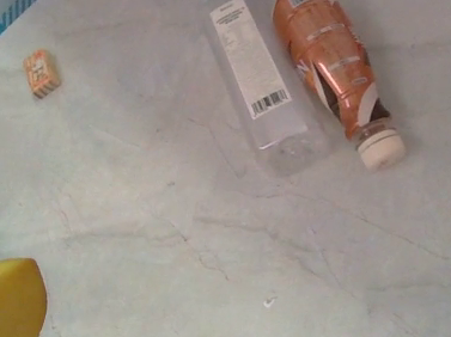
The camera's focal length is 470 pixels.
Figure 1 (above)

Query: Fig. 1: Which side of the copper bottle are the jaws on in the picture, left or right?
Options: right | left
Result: left
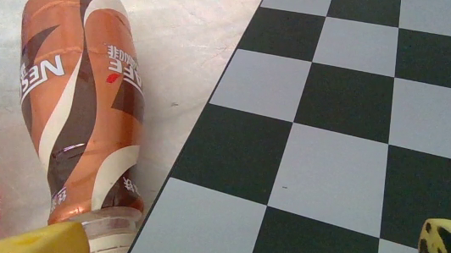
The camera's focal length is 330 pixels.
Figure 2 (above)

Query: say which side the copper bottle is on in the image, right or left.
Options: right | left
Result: left
